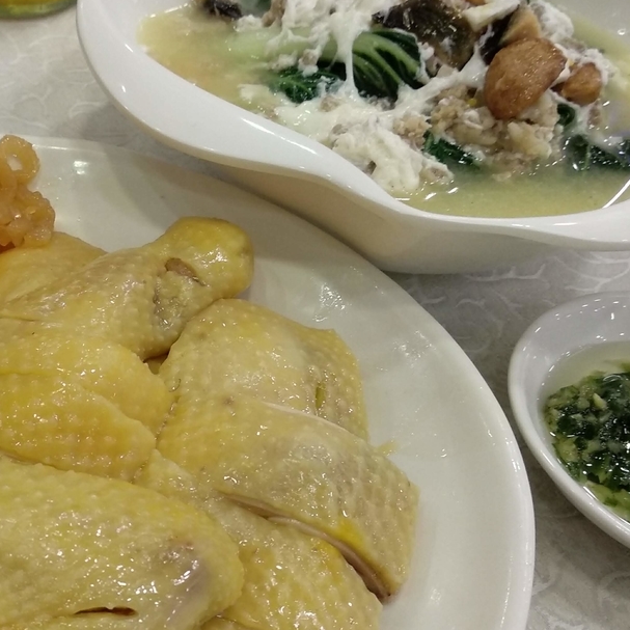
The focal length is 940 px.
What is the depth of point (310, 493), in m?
0.202
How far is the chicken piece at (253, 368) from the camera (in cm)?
23.7
